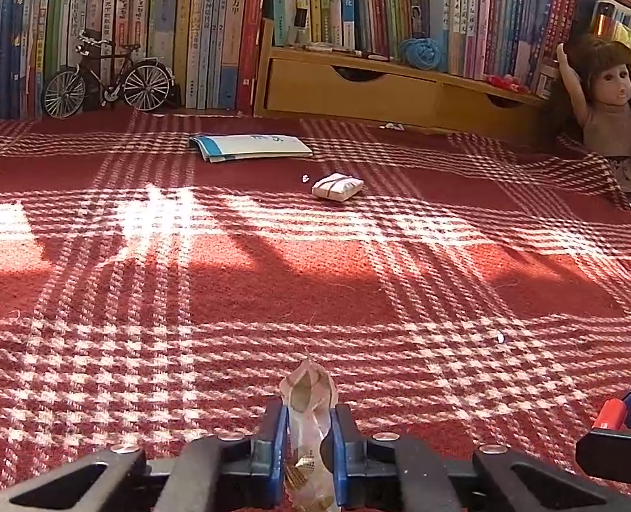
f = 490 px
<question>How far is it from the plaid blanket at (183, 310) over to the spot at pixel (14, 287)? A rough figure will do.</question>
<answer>Approx. 10 cm.</answer>
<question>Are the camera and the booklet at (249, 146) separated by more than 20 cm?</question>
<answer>Yes.</answer>
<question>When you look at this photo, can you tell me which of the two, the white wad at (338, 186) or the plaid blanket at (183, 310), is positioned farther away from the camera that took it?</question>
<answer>The white wad.</answer>
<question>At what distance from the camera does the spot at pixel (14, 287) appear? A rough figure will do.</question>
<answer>Approx. 24 cm.</answer>
